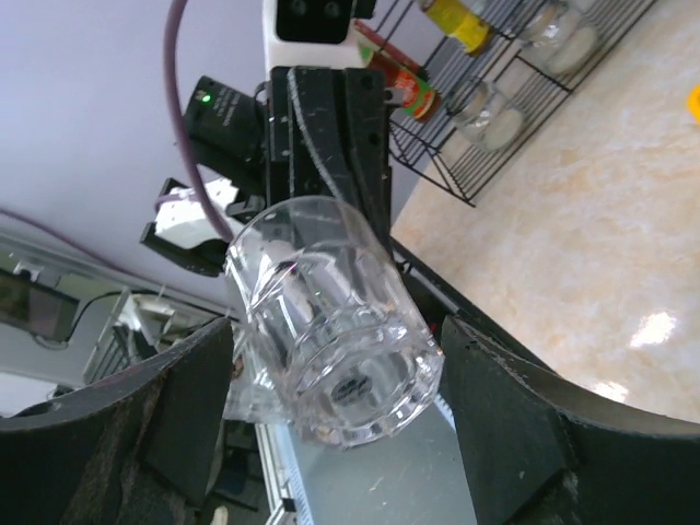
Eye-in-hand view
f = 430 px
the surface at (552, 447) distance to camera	2.8 inches
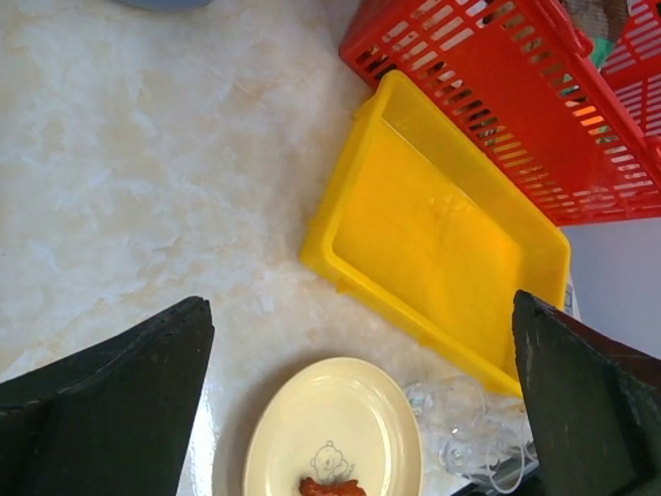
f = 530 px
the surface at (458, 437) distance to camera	23.5 inches
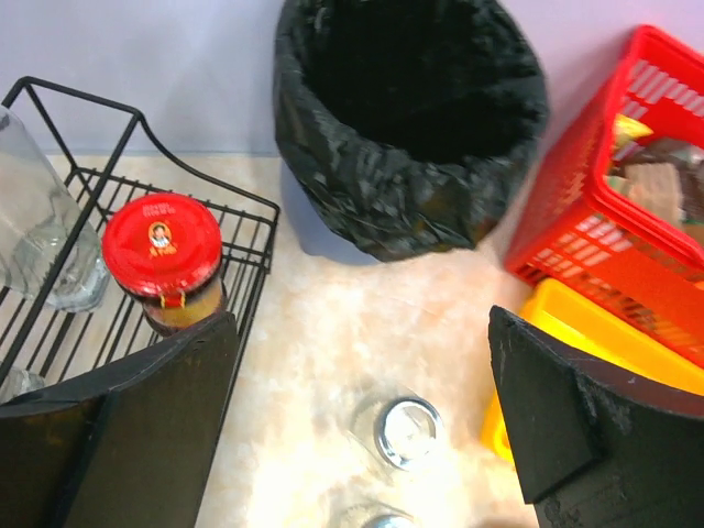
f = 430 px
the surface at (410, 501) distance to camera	19.3 inches
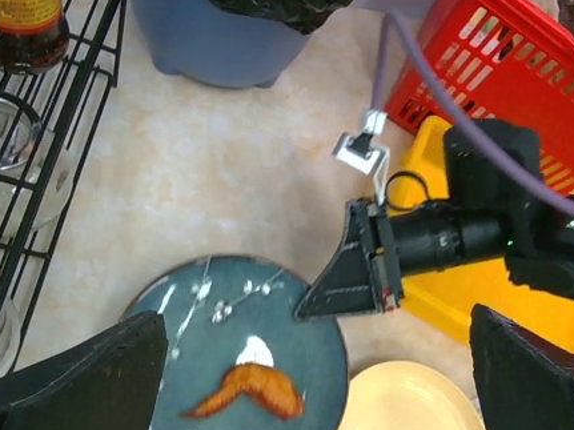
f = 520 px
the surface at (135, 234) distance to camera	20.1 inches
